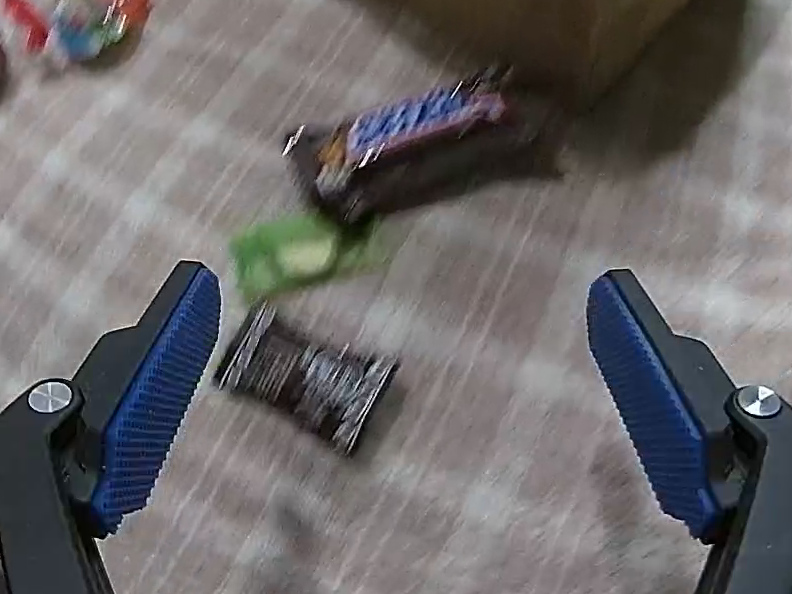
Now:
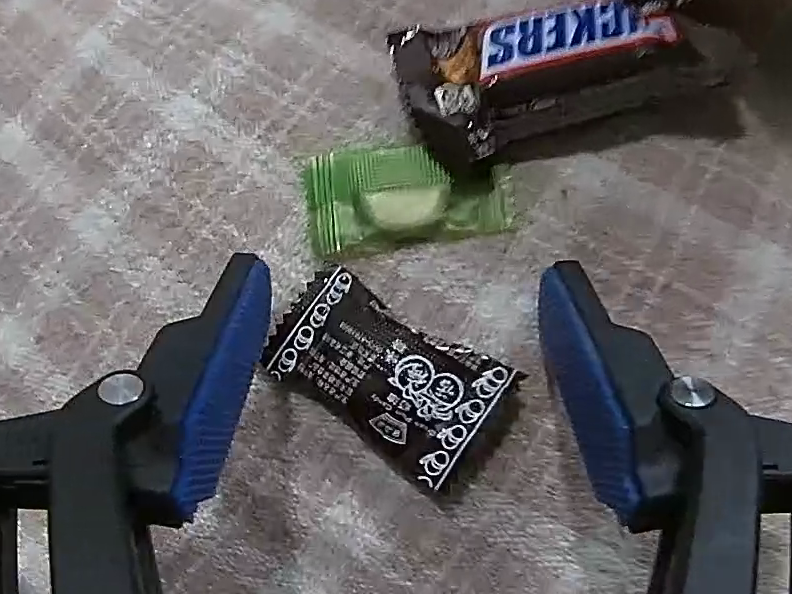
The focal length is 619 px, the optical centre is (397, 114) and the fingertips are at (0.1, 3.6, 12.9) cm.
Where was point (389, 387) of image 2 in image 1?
[306, 382]
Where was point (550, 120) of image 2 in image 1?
[406, 184]
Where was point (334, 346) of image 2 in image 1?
[265, 359]
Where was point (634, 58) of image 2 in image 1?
[460, 134]
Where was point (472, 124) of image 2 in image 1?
[343, 198]
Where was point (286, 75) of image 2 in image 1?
[212, 172]
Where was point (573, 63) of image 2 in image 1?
[413, 144]
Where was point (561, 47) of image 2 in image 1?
[405, 133]
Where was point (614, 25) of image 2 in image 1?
[447, 109]
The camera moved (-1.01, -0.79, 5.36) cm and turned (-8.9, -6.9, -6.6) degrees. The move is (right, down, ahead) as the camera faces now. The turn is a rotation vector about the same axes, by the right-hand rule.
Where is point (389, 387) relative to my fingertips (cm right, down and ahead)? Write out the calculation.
Match in image 1: (306, 382)
Lens distortion: significant, but it mostly cancels in the depth
Corrected for the turn = (306, 382) rotated by (8.9, 6.9, 6.6) degrees = (361, 265)
Disparity in y = 265 − 387 = -122 px
Pixels from centre = 265 − 114 = 151 px
Depth = (focal length × move down − pixels from centre × move ahead) / disparity = (619 × (-0.79) − 151 × 5.36) / (-122) = (-489.01 − 809.36) / (-122) = -1298.37 / (-122) = 10.6 cm
Right of the camera ≈ -0.1 cm
Down from the camera ≈ 5.1 cm
From the fingertips = (right, down, depth) − fingertips = (-0.1, 5.1, 10.6) − (0.1, 3.6, 12.9) = (-0.2, 1.5, -2.3) cm
Between the fingers? maybe
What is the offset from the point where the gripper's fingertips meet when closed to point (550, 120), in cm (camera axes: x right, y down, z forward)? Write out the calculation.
Match in image 1: (406, 184)
Lens distortion: small
Corrected for the turn = (406, 184) rotated by (8.9, 6.9, 6.6) degrees = (478, 93)
Disparity in x = 478 − 550 = -72 px
Pixels from centre = 478 − 397 = 81 px
Depth = (focal length × move right − pixels from centre × move ahead) / disparity = (619 × (-1.01) − 81 × 5.36) / (-72) = (-625.19 − 434.16) / (-72) = -1059.35 / (-72) = 14.7 cm
Right of the camera = (x − centre x) × depth / focal length = (550 − 397) × 14.7 / 619 = 3.6 cm
Down from the camera = (y − centre y) × depth / focal length = (120 − 114) × 14.7 / 619 = 0.1 cm
From the fingertips = (right, down, depth) − fingertips = (3.6, 0.1, 14.7) − (0.1, 3.6, 12.9) = (3.5, -3.5, 1.8) cm
Between the fingers? no
